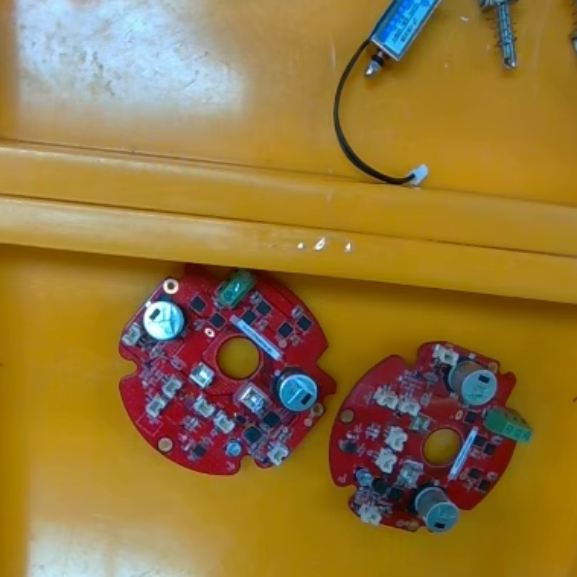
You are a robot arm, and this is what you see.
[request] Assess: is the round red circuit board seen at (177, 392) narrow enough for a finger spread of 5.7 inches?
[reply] Yes.
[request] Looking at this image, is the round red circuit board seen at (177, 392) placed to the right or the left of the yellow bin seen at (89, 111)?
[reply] Right.
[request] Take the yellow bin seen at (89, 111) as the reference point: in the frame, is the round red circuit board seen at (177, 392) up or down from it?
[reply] Down.
